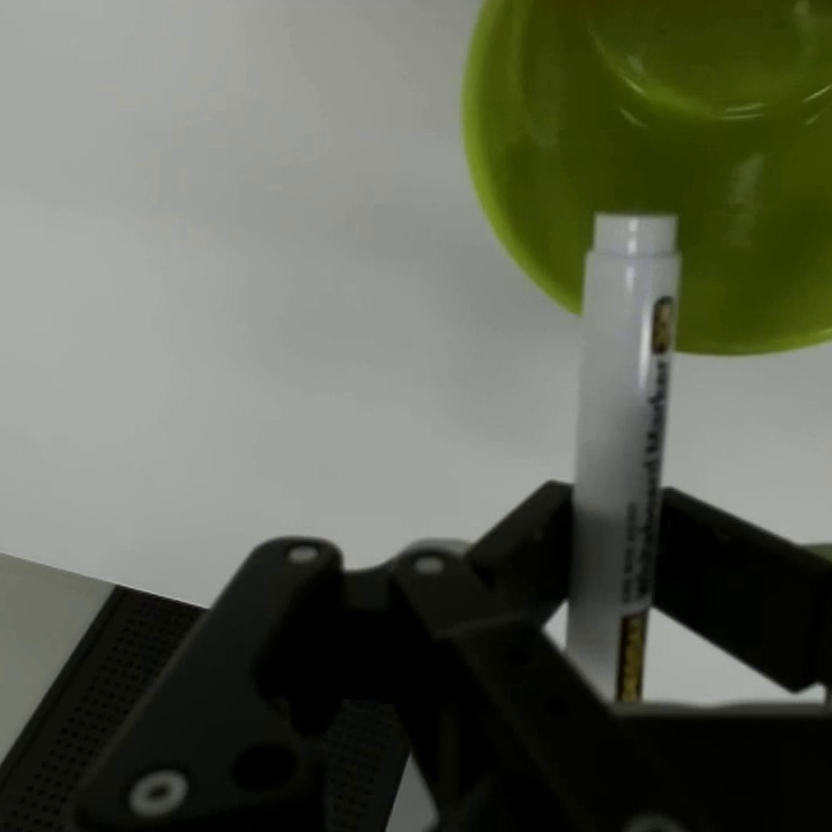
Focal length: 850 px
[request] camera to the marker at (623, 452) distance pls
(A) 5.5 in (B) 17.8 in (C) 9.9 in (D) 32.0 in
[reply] A
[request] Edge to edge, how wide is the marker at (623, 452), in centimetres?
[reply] 1.4 cm.
